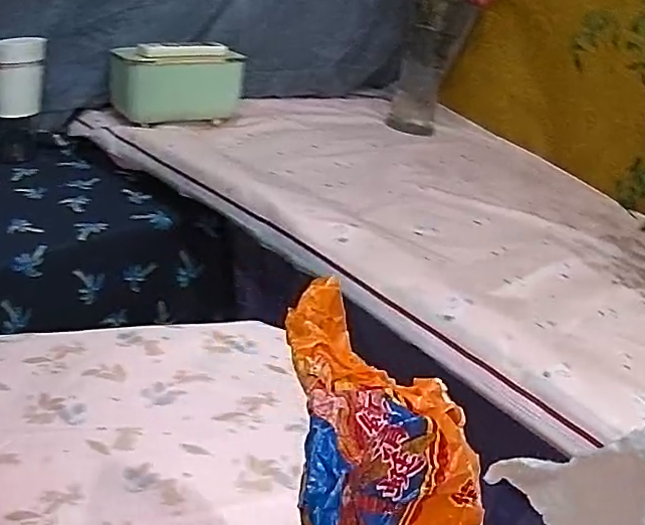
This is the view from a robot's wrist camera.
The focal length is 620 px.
Say which is more distant from the camera: the point at (545, 239) or the point at (286, 243).
A) the point at (286, 243) B) the point at (545, 239)
B
Estimate, in the real 3D scene, the distance from the point at (212, 523) to the point at (417, 72).
A) 214.2 cm B) 99.0 cm
B
how far between the point at (286, 243) and the point at (43, 464)
A) 10.9 cm B) 35.9 cm C) 6.0 cm D) 19.8 cm
B
What is the distance between the camera and the point at (43, 464)?
A) 35.9 cm B) 62.3 cm C) 108.2 cm D) 187.8 cm
A
Please tell me whether the point at (417, 72) or the point at (130, 225) is farther from the camera.
A) the point at (130, 225) B) the point at (417, 72)
B
The point at (212, 523): more than 20 cm from the lens or not?
A) No B) Yes
B
Estimate depth: the point at (608, 322).
A) 60.1 cm B) 105.2 cm C) 34.3 cm
A
